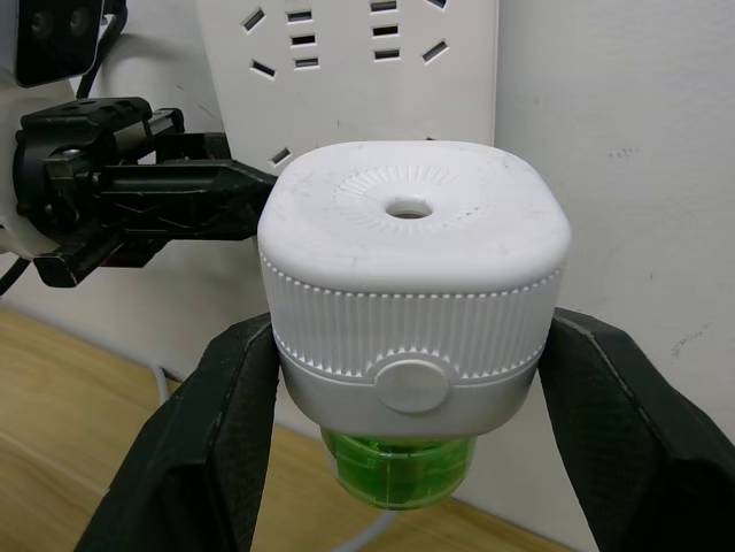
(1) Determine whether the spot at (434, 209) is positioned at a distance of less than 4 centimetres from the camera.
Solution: no
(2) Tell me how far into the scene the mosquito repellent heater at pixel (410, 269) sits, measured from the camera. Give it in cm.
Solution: about 7 centimetres
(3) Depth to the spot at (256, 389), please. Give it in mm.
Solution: about 81 millimetres
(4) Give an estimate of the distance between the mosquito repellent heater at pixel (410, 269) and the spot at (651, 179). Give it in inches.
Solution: about 6 inches
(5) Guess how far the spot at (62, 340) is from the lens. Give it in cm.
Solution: about 43 centimetres
